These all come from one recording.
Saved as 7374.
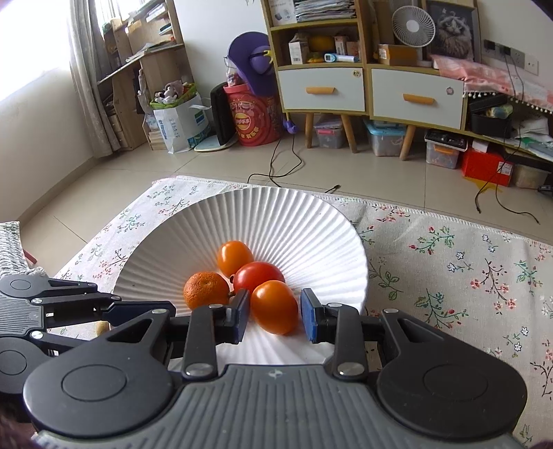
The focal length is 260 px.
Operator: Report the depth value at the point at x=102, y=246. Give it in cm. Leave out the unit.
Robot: 32.0
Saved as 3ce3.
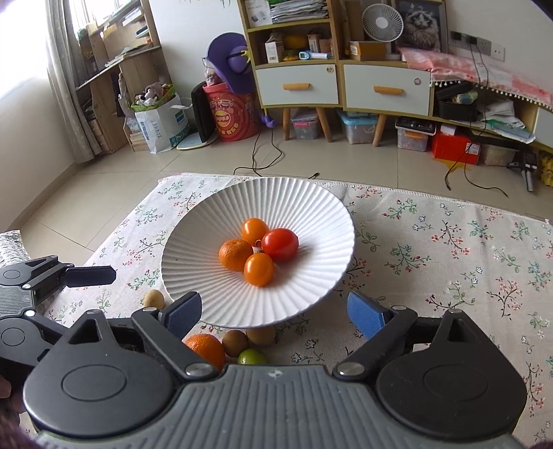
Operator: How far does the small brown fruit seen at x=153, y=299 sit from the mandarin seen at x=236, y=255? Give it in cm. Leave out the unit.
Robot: 10.8
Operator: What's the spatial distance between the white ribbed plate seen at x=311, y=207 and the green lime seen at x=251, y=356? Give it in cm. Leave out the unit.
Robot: 18.0
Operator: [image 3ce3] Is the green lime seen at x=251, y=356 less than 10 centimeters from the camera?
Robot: No
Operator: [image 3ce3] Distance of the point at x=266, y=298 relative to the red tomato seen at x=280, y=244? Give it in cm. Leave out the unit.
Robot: 5.9
